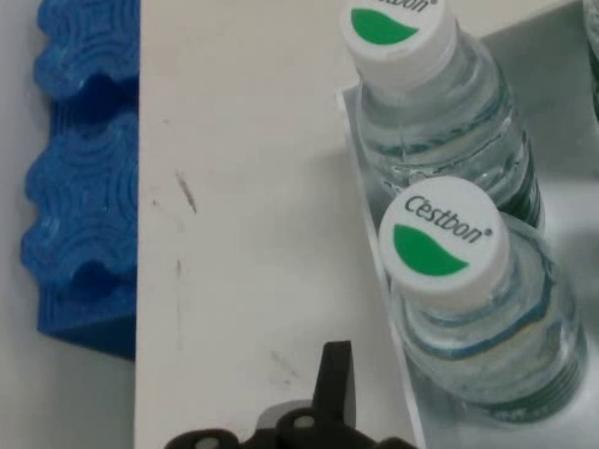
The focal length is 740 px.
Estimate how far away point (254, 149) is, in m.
0.444
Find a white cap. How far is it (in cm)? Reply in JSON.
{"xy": [399, 30], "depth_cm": 20.8}
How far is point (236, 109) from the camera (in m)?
0.456
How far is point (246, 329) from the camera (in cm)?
40.8
